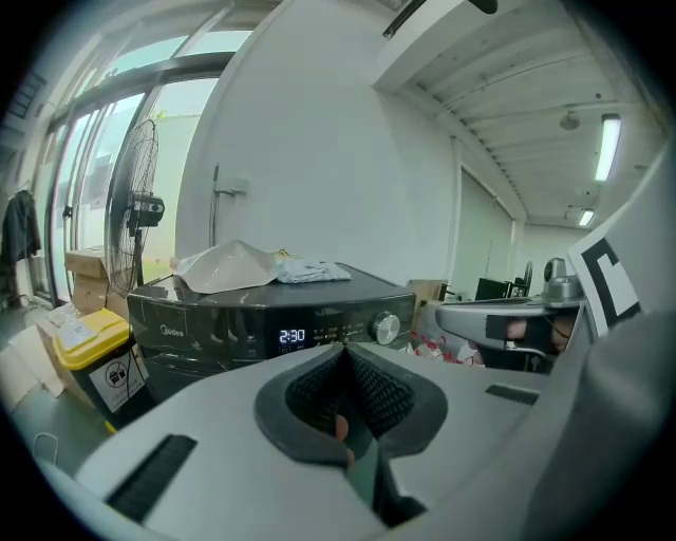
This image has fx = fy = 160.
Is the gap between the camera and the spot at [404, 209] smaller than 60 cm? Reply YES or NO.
NO
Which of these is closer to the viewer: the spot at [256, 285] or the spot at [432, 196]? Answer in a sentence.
That's the spot at [256, 285].
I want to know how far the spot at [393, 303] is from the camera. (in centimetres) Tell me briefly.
31.6 cm from the camera.
